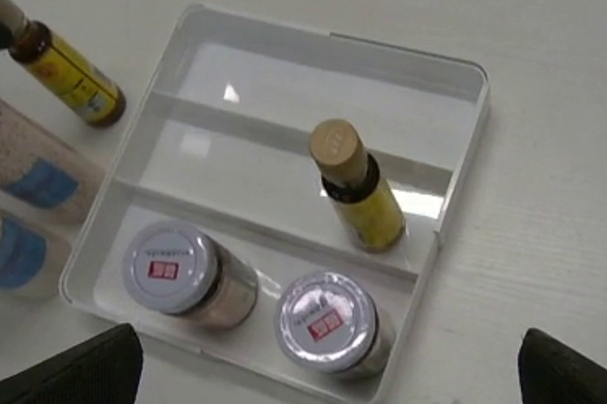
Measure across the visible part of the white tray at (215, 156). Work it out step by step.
True size ≈ 27.0 cm
Edge pixels: (216, 358), (334, 34)
Size in pixels = sqrt((334 - 216)^2 + (358 - 34)^2) = 345 px
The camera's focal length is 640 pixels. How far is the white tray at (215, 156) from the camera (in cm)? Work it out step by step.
Distance from the camera = focal length * true size / size in pixels = 640 * 27.0 / 345 = 50.1 cm
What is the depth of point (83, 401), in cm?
11.8
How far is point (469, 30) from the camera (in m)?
0.522
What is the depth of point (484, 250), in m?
0.472
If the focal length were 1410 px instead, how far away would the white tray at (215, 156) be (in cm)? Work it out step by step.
Distance from the camera = focal length * true size / size in pixels = 1410 * 27.0 / 345 = 110.3 cm
